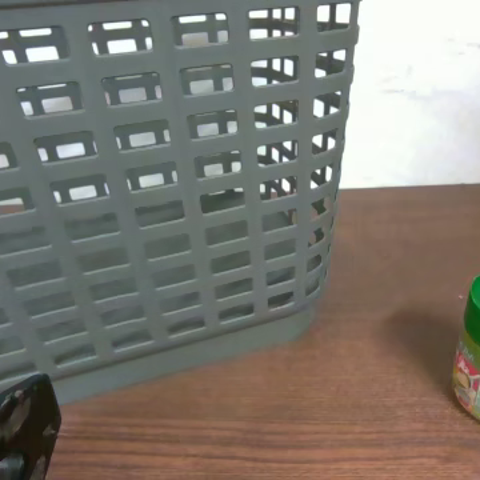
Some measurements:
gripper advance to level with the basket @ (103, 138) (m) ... 0.137
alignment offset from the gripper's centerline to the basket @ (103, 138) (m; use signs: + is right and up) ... [-0.088, 0.029]
